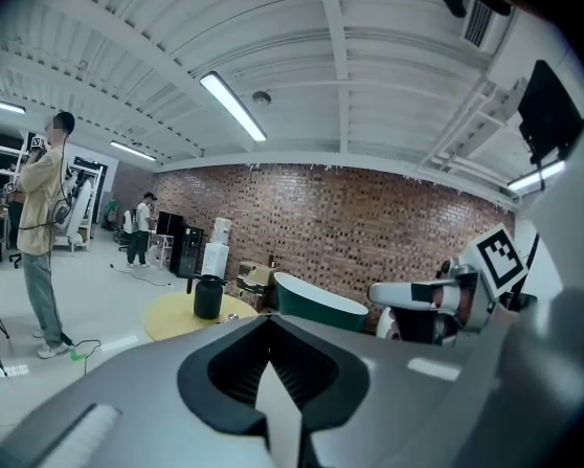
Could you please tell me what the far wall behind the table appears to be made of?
It appears to be made of brick.
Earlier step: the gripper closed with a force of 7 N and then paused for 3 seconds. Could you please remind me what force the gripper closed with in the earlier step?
The gripper closed with a force of 7 N.
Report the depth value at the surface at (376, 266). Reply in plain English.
From the lens, the surface at (376, 266) is about 7.0 feet away.
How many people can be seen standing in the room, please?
Two people
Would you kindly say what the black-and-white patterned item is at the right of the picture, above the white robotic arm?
A square visual marker
